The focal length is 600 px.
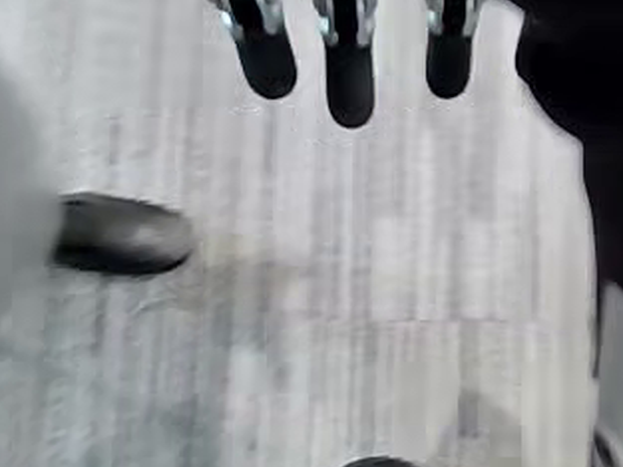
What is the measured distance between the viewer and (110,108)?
0.59 metres

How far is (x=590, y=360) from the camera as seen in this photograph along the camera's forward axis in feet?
2.19

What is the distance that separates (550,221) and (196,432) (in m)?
0.44

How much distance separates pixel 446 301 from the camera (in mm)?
637

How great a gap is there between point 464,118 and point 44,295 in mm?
451

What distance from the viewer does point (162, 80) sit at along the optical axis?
60.1 cm

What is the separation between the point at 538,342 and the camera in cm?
65.5

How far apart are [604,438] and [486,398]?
602mm

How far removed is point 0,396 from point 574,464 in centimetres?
57.5

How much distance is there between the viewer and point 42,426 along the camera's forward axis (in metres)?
0.57

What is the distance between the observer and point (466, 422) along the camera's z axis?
0.63 m

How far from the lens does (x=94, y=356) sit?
22.68 inches

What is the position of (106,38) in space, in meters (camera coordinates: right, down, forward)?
(-0.185, -0.182, 0.595)

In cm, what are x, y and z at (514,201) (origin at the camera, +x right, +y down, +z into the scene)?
(23.5, -3.7, 66.6)

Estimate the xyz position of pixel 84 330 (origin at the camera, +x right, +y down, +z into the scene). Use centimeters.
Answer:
(-19.6, 8.6, 57.6)

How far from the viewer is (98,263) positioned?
0.56 metres

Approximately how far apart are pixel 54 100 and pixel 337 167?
0.26 meters
